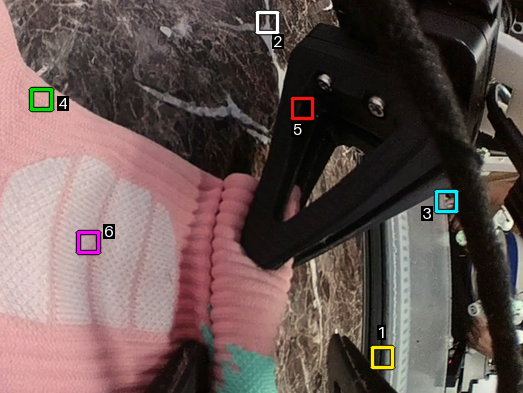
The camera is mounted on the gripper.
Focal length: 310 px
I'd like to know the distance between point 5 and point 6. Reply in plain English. Straight line: 7.9 cm.
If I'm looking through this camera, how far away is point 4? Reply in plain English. Somewhere near 6.6 cm.
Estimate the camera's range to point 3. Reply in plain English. It's 62.6 cm away.
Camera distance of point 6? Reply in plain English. About 7.1 cm.
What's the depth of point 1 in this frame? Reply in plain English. 22.9 cm.
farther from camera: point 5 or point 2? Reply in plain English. That would be point 2.
